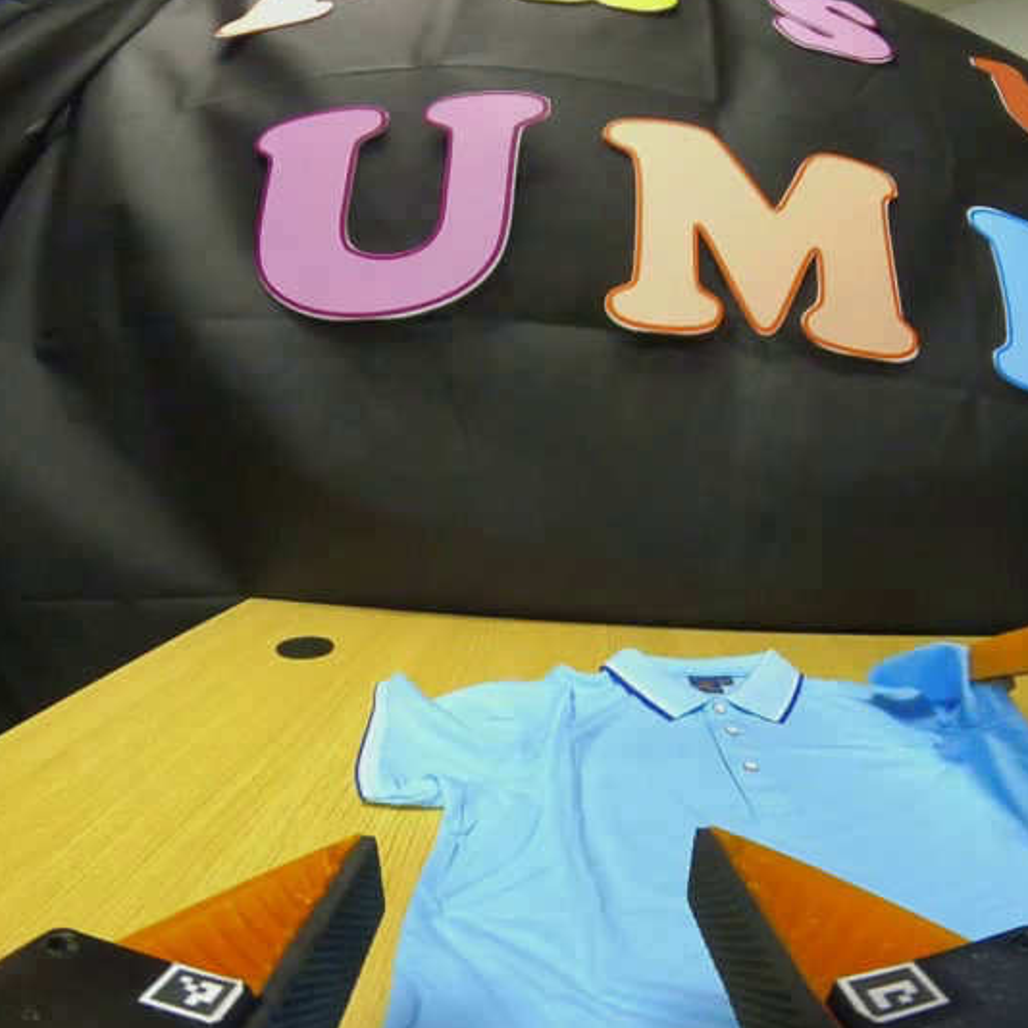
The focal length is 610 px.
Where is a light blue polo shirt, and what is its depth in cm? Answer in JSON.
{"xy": [917, 749], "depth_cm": 36.0}
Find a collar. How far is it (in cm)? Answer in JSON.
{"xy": [763, 692], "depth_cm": 44.9}
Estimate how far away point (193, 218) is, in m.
0.479
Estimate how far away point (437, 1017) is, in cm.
16.8
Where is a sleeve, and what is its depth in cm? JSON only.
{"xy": [445, 744], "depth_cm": 37.8}
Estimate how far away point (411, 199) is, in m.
0.489
